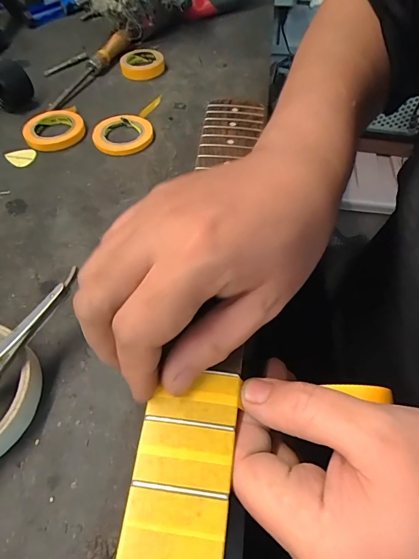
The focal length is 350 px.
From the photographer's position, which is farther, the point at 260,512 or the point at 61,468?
the point at 61,468

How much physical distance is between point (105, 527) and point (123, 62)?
1.518ft

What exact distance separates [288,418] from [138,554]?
0.279 ft

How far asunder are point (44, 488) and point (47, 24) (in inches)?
24.99

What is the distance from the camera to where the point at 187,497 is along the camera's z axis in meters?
0.156

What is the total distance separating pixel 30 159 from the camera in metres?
0.338

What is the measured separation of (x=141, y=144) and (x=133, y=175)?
0.134 feet

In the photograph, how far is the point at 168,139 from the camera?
1.152ft

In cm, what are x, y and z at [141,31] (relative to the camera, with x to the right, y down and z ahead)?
(-9.0, -32.4, 45.9)

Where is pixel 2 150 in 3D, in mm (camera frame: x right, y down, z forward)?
(-203, -126, 343)

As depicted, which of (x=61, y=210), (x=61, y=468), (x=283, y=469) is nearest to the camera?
(x=283, y=469)

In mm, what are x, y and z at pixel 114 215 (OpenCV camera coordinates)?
(-80, -54, 295)

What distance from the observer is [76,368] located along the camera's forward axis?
220 mm

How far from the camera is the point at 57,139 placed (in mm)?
342

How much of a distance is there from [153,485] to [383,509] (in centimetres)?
9.5

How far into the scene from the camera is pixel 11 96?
1.233ft

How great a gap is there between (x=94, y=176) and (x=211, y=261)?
0.225 meters

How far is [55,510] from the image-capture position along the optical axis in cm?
17.8

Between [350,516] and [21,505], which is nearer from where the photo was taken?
[350,516]

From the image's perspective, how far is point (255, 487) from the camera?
0.154 meters

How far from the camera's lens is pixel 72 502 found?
0.589ft

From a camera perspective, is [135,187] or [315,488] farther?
[135,187]

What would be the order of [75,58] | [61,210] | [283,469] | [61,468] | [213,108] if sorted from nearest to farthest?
1. [283,469]
2. [61,468]
3. [61,210]
4. [213,108]
5. [75,58]
